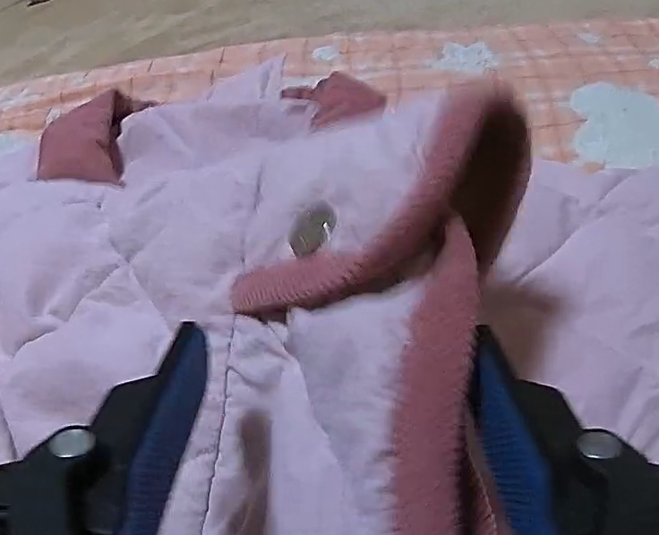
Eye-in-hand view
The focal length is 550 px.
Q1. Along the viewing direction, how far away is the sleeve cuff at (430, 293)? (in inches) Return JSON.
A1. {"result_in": 4.6}

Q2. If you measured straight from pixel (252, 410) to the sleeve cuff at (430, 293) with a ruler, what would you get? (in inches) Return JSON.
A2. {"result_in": 2.4}

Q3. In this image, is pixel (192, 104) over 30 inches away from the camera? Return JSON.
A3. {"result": false}

